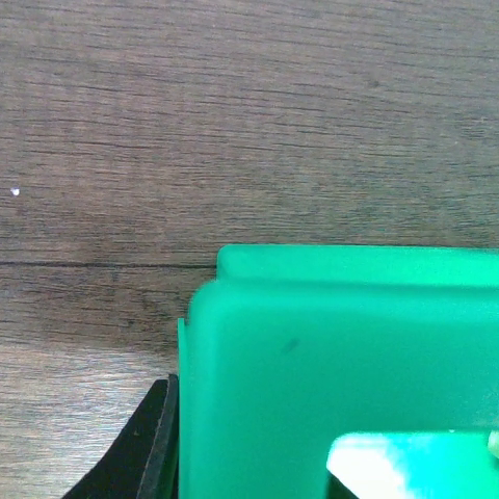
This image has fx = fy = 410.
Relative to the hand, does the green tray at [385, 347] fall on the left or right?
Right

